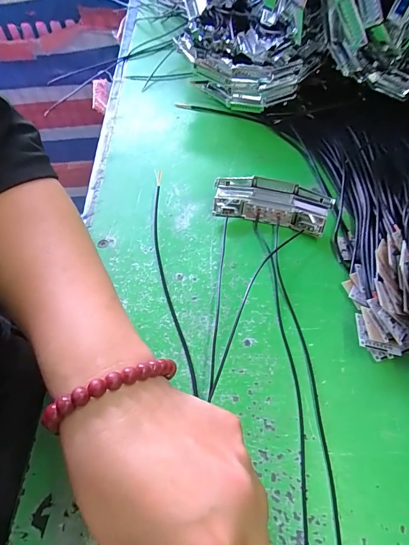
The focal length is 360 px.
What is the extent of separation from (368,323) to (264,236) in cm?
11.2

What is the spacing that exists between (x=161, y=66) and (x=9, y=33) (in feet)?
1.795

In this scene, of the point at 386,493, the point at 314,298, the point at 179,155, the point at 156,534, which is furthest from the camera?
the point at 179,155

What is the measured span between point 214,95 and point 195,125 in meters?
0.048

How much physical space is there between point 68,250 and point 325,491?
210mm

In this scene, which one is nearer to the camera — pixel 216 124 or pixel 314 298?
pixel 314 298

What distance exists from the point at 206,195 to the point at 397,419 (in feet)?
0.771

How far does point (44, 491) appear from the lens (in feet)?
0.713

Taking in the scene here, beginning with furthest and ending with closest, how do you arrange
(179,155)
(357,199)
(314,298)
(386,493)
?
(179,155), (357,199), (314,298), (386,493)

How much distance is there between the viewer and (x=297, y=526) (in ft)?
0.667

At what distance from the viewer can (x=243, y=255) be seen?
0.994 ft

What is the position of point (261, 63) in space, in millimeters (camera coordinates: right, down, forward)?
(59, -217, 374)

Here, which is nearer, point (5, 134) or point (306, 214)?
point (5, 134)

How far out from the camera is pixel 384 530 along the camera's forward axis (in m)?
0.201

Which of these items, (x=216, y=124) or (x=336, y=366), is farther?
(x=216, y=124)

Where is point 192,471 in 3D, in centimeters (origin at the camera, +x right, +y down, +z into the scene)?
(-0.5, 8.3, 15.1)

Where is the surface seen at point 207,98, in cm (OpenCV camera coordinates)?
(0.3, -20.3, 42.0)

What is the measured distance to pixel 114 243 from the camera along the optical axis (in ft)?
1.044

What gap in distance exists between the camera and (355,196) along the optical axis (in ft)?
1.062

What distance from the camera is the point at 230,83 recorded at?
386 millimetres

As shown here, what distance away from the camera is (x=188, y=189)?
350 millimetres

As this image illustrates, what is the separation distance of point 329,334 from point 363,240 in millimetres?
89

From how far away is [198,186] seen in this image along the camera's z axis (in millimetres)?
352
